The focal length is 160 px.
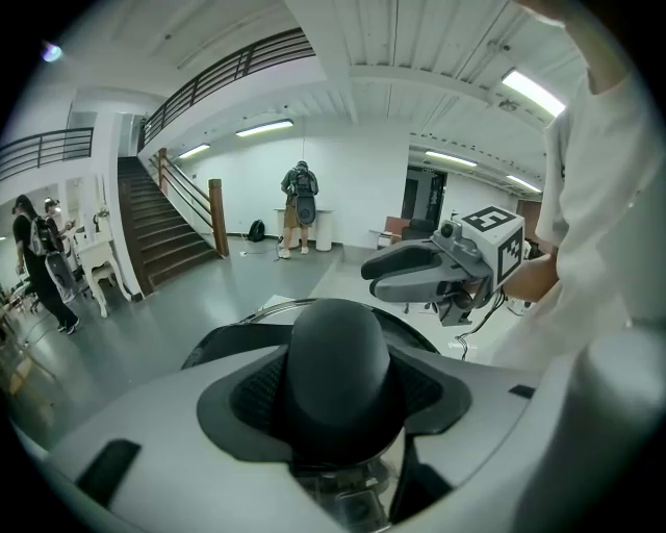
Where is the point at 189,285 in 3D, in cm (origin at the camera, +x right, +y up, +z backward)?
(-180.5, -21.6, -153.1)

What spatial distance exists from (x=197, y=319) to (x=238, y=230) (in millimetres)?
3082

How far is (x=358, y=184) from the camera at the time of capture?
273.0cm

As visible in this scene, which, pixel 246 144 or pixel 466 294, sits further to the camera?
pixel 246 144

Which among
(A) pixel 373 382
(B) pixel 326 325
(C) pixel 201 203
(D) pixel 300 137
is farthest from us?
(D) pixel 300 137

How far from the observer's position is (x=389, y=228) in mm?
2750

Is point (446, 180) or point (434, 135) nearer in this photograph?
point (434, 135)

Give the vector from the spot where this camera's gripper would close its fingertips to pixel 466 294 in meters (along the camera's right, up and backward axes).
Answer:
(0.150, 0.022, -0.047)

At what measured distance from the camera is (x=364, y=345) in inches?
3.68

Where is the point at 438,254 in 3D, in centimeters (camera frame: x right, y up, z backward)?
(12.5, 1.7, -17.2)

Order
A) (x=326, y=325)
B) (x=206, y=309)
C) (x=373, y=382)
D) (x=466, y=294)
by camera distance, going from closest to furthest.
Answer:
(x=373, y=382)
(x=326, y=325)
(x=466, y=294)
(x=206, y=309)

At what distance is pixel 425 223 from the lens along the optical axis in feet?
6.475

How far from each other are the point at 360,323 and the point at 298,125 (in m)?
3.814

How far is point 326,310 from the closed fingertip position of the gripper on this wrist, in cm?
2.7

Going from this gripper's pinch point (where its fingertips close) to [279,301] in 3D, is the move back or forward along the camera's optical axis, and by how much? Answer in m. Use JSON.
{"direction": "forward", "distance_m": 0.569}

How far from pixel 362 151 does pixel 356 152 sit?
4.61 inches

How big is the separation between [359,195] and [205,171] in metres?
4.178

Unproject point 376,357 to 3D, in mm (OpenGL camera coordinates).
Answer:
(25, -56, -88)

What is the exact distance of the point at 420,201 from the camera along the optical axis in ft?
16.576

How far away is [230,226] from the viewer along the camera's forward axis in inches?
141.57

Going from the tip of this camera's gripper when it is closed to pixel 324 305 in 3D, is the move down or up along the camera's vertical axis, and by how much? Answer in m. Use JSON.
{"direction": "up", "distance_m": 0.026}

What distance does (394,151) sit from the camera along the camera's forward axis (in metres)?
2.397

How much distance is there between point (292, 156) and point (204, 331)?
3266mm

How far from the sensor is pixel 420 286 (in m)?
0.144

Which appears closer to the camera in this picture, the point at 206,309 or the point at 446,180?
the point at 206,309

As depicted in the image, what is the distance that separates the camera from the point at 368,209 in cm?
286.4

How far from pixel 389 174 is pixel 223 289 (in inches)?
125.48
